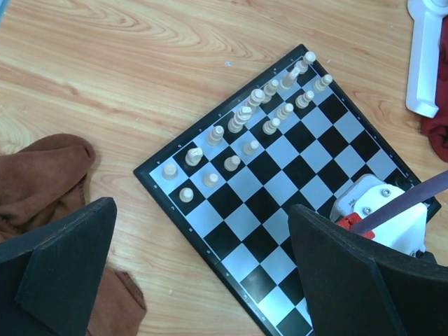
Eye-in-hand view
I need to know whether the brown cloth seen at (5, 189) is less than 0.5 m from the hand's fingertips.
Yep

